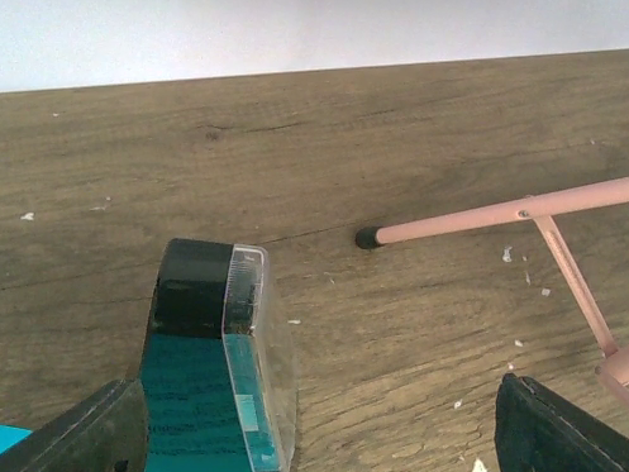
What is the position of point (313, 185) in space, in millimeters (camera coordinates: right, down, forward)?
(-1, -48, 473)

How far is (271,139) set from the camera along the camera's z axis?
50.1cm

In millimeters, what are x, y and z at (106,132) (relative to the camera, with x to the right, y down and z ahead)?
(-201, -100, 478)

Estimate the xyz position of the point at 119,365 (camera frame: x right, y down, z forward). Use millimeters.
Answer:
(-137, 91, 349)

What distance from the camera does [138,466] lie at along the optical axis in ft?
0.297

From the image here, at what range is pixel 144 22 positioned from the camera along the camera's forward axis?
0.478m

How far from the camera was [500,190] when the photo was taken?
0.502 meters

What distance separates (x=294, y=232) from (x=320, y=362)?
0.394ft

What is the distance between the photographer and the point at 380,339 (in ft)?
1.272

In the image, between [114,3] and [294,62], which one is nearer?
[114,3]

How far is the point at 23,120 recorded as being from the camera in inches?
18.59

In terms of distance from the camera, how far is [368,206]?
0.466 metres

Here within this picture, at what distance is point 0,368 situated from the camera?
33.7 centimetres

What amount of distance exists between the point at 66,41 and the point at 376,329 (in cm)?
39.7

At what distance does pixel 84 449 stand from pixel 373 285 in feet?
1.166

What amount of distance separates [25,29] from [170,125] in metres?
0.153

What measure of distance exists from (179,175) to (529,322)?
335mm

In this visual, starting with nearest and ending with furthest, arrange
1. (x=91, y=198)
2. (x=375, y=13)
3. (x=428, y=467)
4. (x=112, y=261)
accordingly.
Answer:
(x=428, y=467) → (x=112, y=261) → (x=91, y=198) → (x=375, y=13)

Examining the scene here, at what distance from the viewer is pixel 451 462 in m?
0.340

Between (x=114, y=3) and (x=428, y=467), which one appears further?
(x=114, y=3)

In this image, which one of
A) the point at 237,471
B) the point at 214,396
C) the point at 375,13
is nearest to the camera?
the point at 214,396

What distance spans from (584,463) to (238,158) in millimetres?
442

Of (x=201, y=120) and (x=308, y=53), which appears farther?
(x=308, y=53)
